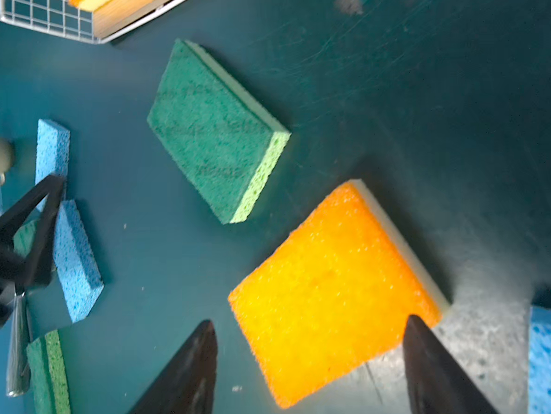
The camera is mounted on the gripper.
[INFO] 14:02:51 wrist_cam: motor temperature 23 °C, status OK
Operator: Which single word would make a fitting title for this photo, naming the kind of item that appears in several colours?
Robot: Sponges
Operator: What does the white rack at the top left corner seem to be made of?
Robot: Coated metal wire
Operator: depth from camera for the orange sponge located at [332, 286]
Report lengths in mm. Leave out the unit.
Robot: 165
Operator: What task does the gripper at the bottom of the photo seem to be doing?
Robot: Reaching for the orange item
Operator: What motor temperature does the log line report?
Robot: 23 °C
